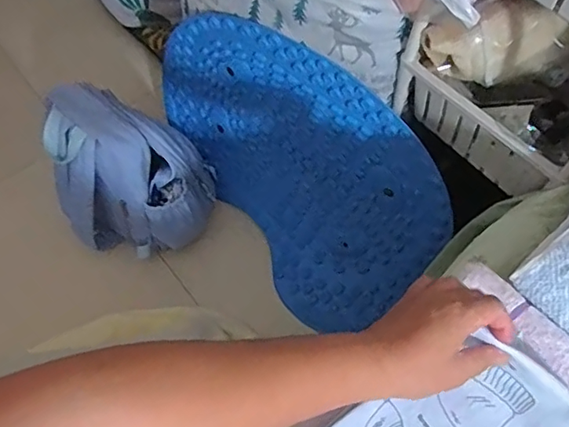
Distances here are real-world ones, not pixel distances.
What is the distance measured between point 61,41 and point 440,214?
1.290 meters

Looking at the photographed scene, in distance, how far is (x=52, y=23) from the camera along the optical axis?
157.2 centimetres

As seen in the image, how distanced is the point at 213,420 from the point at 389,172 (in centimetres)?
58.5

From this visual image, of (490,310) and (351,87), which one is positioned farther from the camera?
(351,87)

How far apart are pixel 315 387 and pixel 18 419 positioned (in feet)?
0.558

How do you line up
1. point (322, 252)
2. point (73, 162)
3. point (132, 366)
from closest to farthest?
point (132, 366)
point (73, 162)
point (322, 252)

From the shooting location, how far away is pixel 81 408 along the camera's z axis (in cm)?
26.3

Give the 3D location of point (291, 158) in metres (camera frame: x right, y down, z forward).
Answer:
(0.013, -0.098, 0.964)

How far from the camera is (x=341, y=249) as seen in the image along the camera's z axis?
3.195 ft

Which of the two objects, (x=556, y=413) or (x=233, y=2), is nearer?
(x=556, y=413)

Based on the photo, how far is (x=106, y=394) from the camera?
0.890ft

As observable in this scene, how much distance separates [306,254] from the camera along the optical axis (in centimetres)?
100.9

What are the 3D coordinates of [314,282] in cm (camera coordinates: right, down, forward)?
(5.6, 12.8, 100.0)

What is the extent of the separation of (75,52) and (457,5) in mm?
1351

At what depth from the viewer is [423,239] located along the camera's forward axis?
854 millimetres

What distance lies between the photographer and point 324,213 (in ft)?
3.181

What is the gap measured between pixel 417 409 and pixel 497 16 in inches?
18.72

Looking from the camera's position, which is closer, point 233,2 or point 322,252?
point 233,2

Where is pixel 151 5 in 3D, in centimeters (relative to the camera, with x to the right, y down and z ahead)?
(-31.3, -49.3, 128.7)

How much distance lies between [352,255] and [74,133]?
506mm

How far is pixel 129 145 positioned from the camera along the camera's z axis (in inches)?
34.88

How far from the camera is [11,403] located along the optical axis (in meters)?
0.252

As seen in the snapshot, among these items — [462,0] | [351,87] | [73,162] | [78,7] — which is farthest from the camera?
[78,7]
